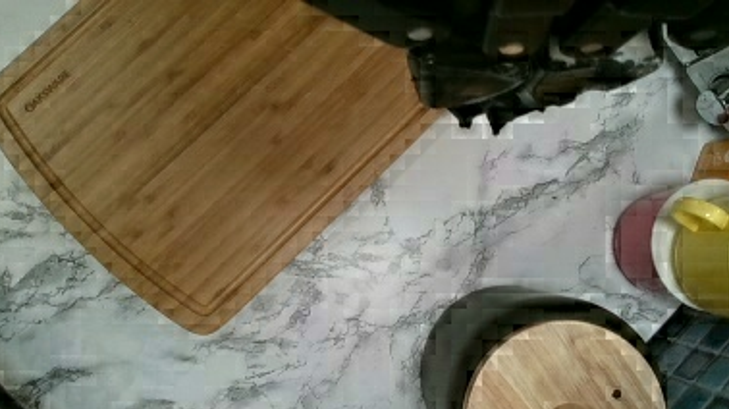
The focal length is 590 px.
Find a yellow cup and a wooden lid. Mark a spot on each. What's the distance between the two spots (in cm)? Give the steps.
Yellow cup: at (726, 236), depth ≈ 43.1 cm
Wooden lid: at (566, 367), depth ≈ 40.6 cm
Offset in the image plane ≈ 15.2 cm
Depth offset = 43.1 - 40.6 = 2.5 cm
Straight-line distance = √(offset in the image plane² + depth offset²) = √(15.2² + 2.5²) = 15.4 cm
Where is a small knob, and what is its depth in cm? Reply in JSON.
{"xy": [722, 101], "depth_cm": 53.8}
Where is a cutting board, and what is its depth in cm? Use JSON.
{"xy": [197, 120], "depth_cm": 53.0}
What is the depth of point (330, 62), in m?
0.541
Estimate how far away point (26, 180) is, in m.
0.523
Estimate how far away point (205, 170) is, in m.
0.529
